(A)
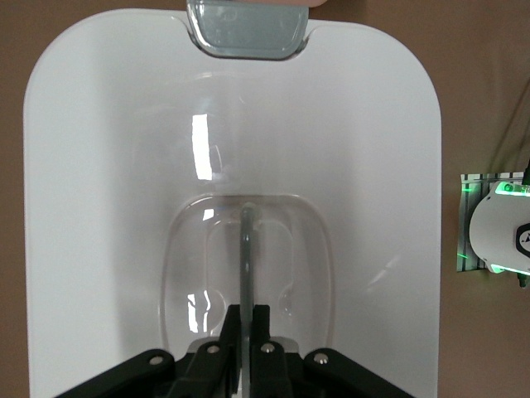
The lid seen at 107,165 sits 177 millimeters from the camera.
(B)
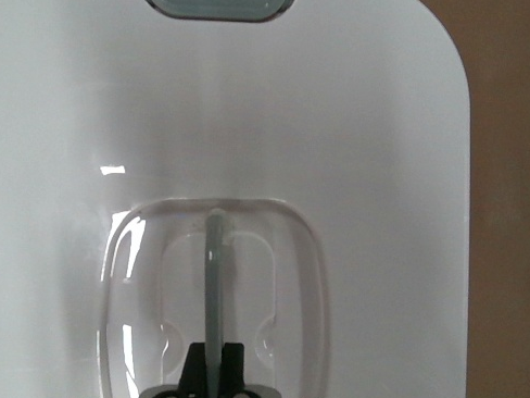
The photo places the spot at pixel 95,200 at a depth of 180 millimeters.
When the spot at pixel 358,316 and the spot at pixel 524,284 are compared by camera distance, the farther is the spot at pixel 524,284.
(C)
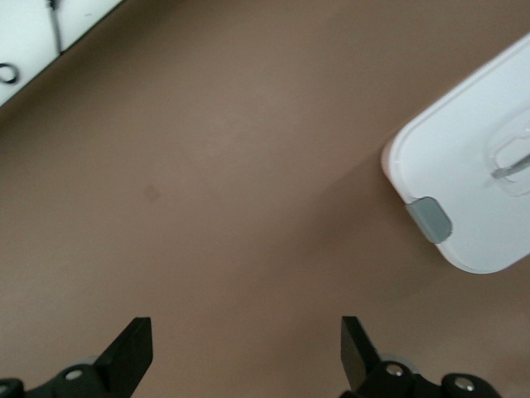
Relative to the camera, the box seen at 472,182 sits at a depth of 408 millimeters.
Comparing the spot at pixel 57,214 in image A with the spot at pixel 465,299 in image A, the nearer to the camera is the spot at pixel 57,214 in image A.
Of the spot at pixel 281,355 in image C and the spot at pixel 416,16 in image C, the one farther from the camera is the spot at pixel 281,355 in image C.
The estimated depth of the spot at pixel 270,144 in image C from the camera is 559 millimeters.
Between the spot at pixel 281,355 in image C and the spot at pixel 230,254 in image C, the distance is 230 millimeters.
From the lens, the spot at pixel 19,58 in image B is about 165 millimeters away.
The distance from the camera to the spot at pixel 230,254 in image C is 591 millimeters.
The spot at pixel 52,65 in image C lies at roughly 550 millimeters from the camera.
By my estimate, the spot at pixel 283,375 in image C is 640 millimeters from the camera.
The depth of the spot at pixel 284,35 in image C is 528 millimeters.
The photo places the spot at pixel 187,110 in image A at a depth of 184 millimeters.
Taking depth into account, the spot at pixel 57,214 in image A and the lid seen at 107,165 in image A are 36 millimeters apart.
